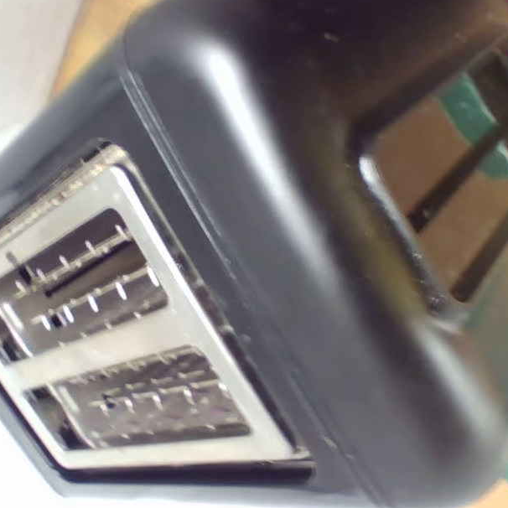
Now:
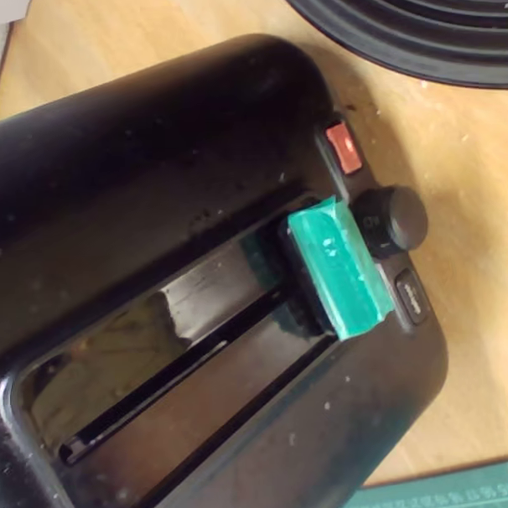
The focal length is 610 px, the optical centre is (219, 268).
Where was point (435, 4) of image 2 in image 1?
out of view
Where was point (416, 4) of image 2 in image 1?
out of view
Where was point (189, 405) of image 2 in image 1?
[475, 195]
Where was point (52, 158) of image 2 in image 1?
out of view
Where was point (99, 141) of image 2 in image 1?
out of view
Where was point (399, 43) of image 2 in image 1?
out of view
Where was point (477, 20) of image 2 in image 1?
out of view
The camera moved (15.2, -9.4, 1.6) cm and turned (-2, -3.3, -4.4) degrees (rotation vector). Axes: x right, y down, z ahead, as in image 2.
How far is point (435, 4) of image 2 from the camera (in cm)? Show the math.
In image 1: out of view, so can't triangulate
Depth by eye ≈ 31.8 cm
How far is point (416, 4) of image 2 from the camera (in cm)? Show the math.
In image 1: out of view, so can't triangulate
Depth by eye ≈ 32.4 cm
